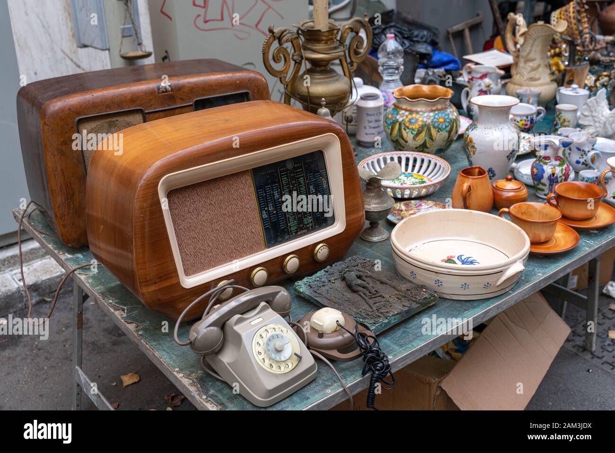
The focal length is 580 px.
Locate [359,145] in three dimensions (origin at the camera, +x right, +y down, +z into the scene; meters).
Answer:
(0.19, -0.30, 2.16)

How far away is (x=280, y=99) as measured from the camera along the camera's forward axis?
3.20 m

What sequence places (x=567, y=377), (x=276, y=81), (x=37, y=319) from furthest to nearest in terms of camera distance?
(x=276, y=81), (x=37, y=319), (x=567, y=377)

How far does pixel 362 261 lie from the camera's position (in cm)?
140

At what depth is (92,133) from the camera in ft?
4.58

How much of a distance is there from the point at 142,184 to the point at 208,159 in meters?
0.14

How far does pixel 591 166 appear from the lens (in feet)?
6.01

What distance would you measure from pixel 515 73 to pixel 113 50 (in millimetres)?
1675

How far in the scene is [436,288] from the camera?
1.30 m

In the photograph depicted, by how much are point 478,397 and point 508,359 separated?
18 cm

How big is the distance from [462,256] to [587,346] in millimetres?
1202

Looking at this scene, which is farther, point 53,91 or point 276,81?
point 276,81

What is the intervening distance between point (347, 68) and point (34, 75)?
1.64 m

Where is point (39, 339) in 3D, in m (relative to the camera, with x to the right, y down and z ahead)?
(-1.19, 0.50, 2.57)

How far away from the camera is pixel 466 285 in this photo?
1271 millimetres

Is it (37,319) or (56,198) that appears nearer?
(56,198)

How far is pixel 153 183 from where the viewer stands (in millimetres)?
1086

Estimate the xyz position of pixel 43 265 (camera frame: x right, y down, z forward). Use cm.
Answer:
(-131, 19, 288)

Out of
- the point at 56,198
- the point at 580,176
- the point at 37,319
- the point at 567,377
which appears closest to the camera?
the point at 56,198

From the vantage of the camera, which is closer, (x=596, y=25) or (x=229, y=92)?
(x=229, y=92)

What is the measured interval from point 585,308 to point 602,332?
29 centimetres

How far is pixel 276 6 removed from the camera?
3.07 m

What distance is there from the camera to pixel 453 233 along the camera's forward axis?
59.3 inches
